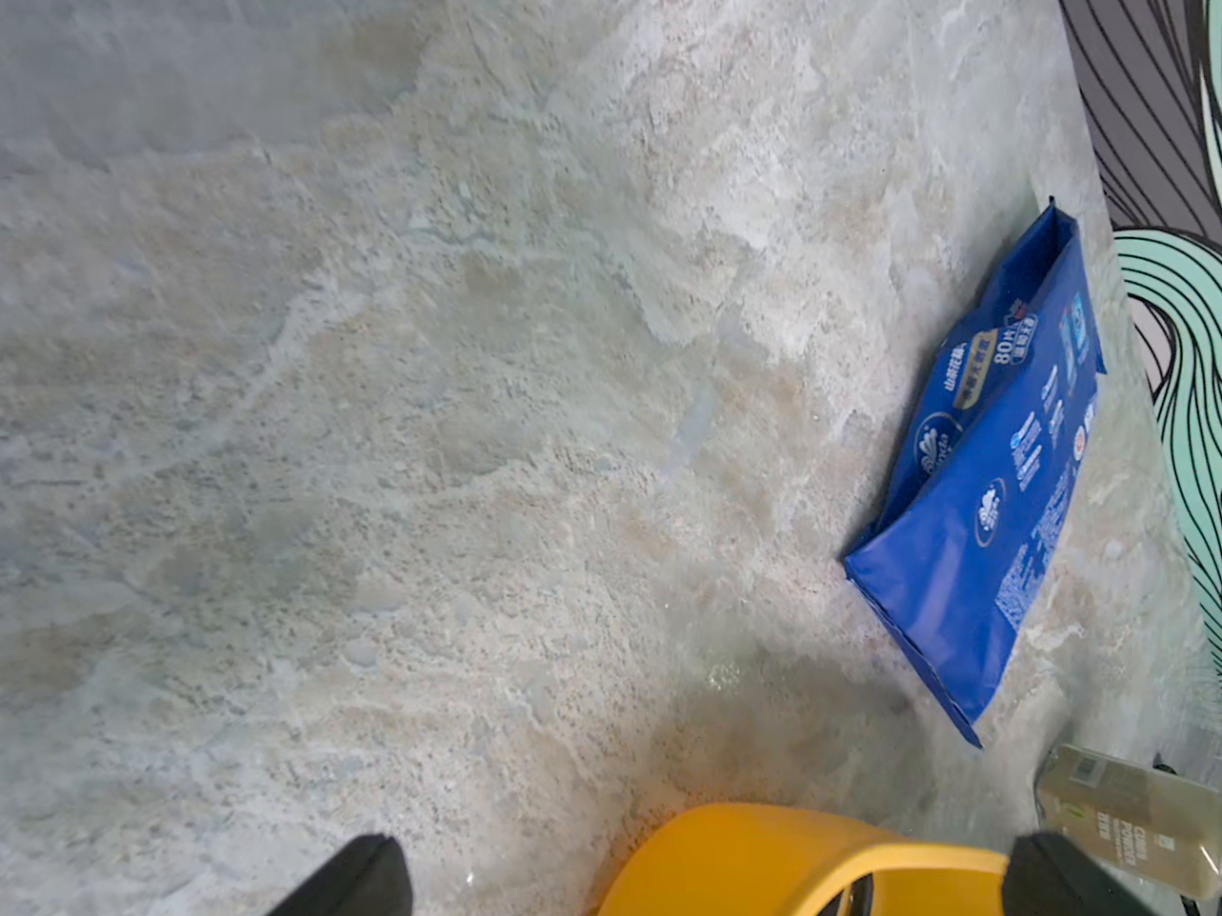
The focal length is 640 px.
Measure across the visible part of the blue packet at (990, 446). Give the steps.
Actual size ≈ 21.3 cm
Opposite edges: (908, 659), (1076, 224)
Size in the image = √((1076 − 908)² + (659 − 224)²) = 466 px
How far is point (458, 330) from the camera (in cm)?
15.3
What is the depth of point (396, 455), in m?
0.144
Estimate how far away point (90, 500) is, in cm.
11.2
